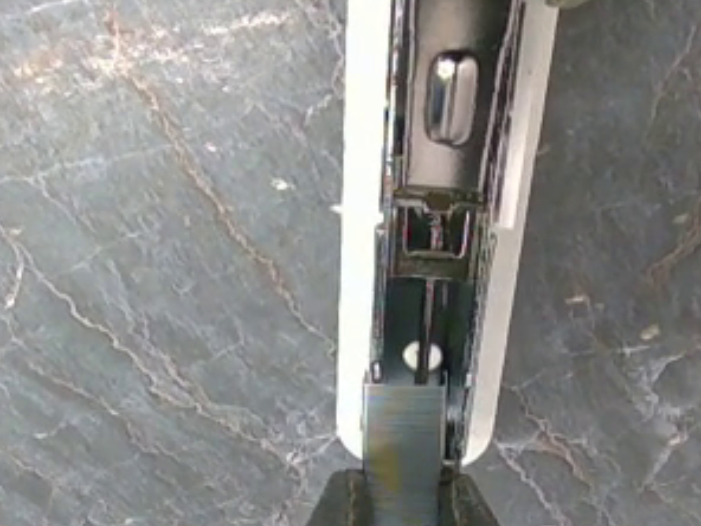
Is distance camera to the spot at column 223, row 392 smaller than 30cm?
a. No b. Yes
b
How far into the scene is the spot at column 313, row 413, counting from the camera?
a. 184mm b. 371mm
a
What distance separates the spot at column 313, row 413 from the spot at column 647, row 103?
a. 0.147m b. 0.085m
b
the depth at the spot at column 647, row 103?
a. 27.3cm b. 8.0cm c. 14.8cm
c
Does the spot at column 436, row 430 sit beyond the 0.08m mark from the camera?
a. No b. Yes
b
